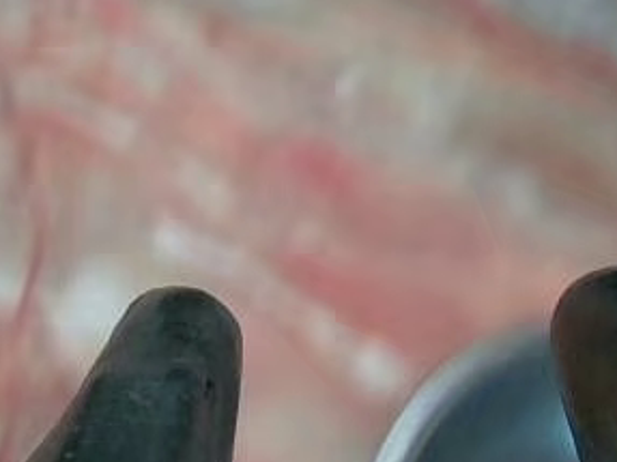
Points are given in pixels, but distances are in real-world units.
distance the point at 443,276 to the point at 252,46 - 12.0 centimeters
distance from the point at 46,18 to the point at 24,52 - 2.5 centimeters
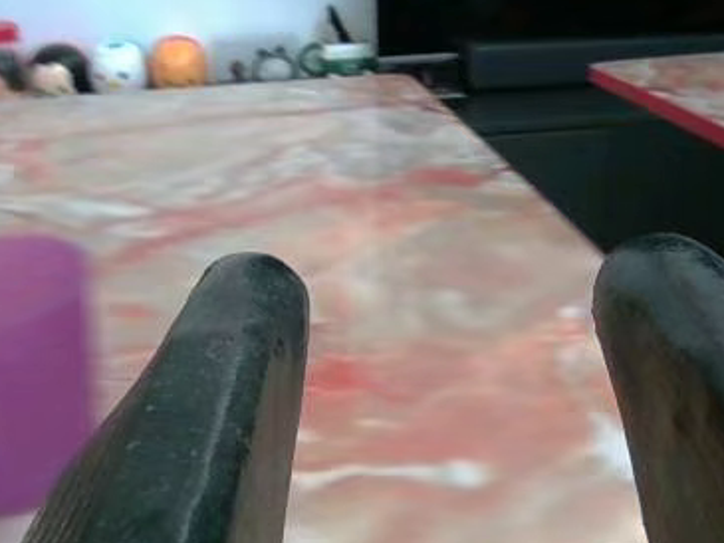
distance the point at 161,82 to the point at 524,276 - 113.4 centimeters
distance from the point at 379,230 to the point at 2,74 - 107.0 centimeters
